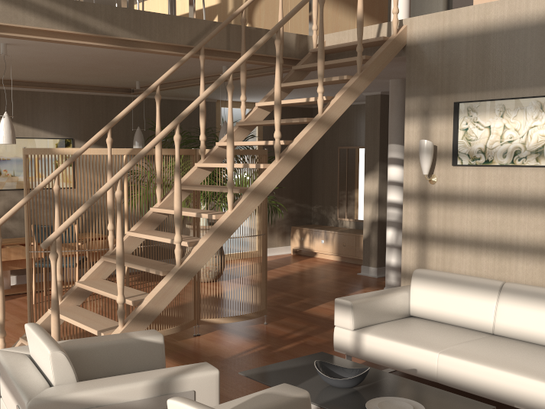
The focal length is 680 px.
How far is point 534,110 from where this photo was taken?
482 cm

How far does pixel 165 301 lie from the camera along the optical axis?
14.0ft

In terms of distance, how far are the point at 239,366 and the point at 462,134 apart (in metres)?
2.45

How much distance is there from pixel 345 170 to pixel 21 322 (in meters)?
5.89

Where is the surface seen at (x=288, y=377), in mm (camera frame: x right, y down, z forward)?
(93, 1006, 3927)

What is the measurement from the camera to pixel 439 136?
5443 millimetres

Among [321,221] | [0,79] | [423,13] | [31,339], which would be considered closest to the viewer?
[31,339]

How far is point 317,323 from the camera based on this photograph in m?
6.42

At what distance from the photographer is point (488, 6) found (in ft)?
16.7

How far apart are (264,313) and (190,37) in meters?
2.57

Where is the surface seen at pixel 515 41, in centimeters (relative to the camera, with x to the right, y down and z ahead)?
(172, -115, 493)

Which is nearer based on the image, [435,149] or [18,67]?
[435,149]

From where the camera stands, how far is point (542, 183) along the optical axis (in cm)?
481

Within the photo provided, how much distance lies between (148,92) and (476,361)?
3014 millimetres

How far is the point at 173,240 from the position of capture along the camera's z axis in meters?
4.59

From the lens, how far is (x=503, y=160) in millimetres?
5015

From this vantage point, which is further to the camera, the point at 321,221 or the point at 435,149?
the point at 321,221

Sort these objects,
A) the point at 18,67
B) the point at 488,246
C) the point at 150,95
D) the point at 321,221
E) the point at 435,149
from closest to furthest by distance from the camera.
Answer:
the point at 488,246 → the point at 435,149 → the point at 18,67 → the point at 150,95 → the point at 321,221

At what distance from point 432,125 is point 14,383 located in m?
3.78

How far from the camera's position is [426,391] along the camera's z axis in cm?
371

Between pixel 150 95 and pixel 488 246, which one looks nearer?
pixel 488 246

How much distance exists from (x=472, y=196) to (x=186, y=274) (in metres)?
2.31

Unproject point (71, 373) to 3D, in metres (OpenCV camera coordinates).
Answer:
(-0.90, 0.76, 2.97)
